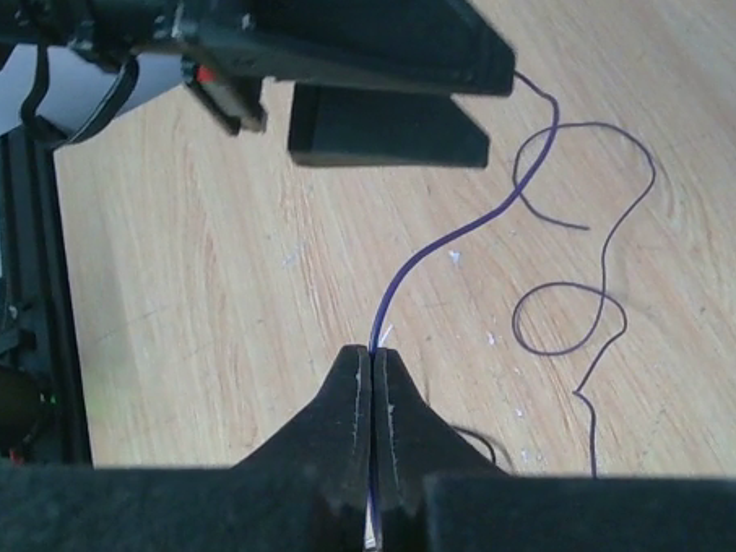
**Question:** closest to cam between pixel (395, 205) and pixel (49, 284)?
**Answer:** Pixel (395, 205).

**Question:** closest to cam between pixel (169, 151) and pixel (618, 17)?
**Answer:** Pixel (618, 17).

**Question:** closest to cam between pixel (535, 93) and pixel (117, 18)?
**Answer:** Pixel (117, 18).

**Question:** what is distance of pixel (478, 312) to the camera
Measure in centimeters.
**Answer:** 43.3 cm.

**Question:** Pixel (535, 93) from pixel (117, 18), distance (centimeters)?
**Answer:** 37.1 cm.

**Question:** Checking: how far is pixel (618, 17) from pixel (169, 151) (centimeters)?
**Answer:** 39.5 cm.

